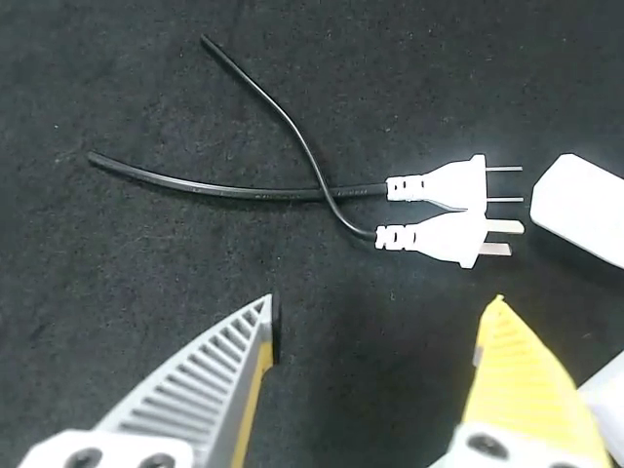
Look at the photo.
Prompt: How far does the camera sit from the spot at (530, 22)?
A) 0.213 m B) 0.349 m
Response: A

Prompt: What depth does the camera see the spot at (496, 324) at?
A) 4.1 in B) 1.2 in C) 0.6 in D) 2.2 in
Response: A

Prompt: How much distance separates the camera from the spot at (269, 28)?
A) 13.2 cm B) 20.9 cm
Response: B

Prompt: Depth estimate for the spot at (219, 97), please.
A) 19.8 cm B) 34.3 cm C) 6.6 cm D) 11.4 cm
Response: A

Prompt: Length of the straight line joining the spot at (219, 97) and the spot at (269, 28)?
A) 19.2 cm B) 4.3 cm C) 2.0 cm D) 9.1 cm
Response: B

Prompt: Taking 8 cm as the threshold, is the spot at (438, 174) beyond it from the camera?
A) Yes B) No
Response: A

